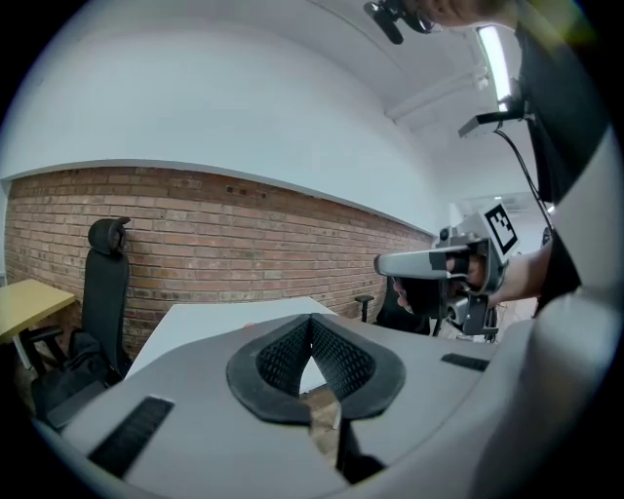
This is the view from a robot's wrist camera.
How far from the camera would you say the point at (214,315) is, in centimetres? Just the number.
55.4
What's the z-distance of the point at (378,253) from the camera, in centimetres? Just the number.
138.1
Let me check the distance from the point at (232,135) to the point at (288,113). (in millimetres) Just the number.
389
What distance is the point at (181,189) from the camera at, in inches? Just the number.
22.1
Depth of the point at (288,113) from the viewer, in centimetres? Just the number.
69.6
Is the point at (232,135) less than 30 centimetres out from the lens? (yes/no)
no
